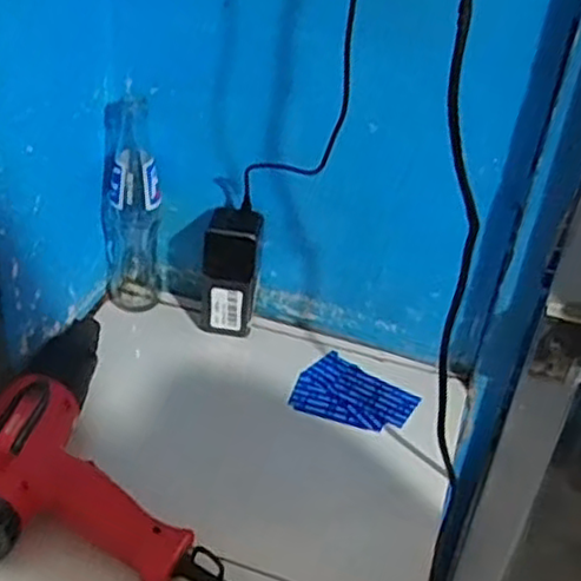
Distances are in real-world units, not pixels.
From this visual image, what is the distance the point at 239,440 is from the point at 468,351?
25.6cm

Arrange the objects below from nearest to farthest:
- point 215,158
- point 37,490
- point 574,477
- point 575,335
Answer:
point 37,490 < point 575,335 < point 215,158 < point 574,477

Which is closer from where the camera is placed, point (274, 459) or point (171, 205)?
point (274, 459)

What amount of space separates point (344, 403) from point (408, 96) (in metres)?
0.292

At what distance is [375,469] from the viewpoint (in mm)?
734

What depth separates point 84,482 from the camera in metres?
0.617

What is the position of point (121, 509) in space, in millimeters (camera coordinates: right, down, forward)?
(-129, 168, 611)

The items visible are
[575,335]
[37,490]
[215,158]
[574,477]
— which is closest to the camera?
[37,490]

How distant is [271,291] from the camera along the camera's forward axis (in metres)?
0.867

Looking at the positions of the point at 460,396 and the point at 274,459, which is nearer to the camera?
the point at 274,459

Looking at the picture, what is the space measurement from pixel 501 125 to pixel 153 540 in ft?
1.426

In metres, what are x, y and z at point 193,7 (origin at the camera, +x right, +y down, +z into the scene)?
(-0.086, -0.251, 0.717)

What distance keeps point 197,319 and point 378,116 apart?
0.989 ft

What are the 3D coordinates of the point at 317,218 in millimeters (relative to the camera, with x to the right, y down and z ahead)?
(27, -71, 806)

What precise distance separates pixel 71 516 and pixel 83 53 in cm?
41.0

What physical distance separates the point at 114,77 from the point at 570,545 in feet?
4.965

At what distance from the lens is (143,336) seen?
2.651 feet

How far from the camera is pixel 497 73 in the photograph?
0.660m

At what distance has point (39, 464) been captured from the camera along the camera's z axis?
604 mm

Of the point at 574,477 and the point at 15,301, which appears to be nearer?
the point at 15,301

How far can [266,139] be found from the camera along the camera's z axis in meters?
0.780

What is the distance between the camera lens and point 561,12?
2.066 feet

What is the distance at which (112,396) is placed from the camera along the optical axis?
734 millimetres
